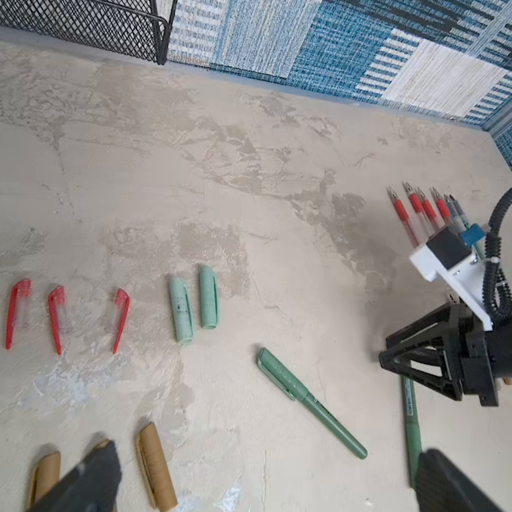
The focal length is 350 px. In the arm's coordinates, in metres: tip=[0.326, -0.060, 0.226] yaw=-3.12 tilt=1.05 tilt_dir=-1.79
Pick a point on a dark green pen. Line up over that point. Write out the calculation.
Dark green pen: pixel (271, 365)
Where the gripper would land: (156, 488)
Gap right in the picture ≈ 0.090 m
Gap up in the picture ≈ 0.092 m
Picture right, in the arm's axes = (cos(yaw), sin(yaw)) = (cos(-3.12), sin(-3.12)) = (-1.000, -0.022)
Picture up, in the arm's axes = (-sin(yaw), cos(yaw)) = (0.022, -1.000)
Move = gap right × picture right + gap up × picture up = 0.090 × (-1.000, -0.022) + 0.092 × (0.022, -1.000) = (-0.088, -0.094) m
New position = tip + move = (0.326, -0.060) + (-0.088, -0.094) = (0.238, -0.154) m
Length of the move = √((-0.088)² + (-0.094)²) = 0.129 m
Lined up before moving (within 0.02 m)? 0.129 ≥ 0.02, so no
